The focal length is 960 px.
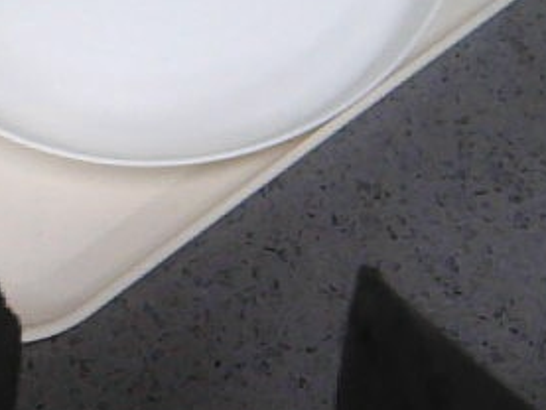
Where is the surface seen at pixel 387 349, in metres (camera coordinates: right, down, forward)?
(0.012, 0.016, 0.109)

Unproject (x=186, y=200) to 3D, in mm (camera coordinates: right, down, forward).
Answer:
(-24, -1, 273)

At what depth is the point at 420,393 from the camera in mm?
100

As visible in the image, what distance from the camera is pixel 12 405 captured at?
4.81 inches

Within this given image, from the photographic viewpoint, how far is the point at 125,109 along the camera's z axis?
0.911 feet

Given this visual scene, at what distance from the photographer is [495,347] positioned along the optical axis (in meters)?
0.270

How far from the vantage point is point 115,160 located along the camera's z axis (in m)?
0.260

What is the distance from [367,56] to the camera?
28.4 cm

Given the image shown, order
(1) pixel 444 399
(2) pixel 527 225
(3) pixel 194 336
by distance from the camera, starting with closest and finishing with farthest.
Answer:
(1) pixel 444 399 < (3) pixel 194 336 < (2) pixel 527 225

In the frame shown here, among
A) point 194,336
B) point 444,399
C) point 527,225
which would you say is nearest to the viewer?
point 444,399

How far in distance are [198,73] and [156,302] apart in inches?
2.72

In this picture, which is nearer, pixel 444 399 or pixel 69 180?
pixel 444 399

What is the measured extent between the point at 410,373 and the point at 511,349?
0.176m

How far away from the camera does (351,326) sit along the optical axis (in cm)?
12.2

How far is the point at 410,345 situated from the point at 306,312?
0.161 metres

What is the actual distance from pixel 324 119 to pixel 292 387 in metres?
0.072

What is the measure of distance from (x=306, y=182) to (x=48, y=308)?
81 mm

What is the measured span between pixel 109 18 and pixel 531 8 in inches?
5.11

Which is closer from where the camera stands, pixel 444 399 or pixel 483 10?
pixel 444 399

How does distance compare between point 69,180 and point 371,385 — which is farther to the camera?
point 69,180

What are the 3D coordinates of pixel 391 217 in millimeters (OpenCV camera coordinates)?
(33, 3, 279)

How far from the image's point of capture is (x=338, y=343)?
26.4cm

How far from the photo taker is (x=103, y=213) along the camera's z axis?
269 mm
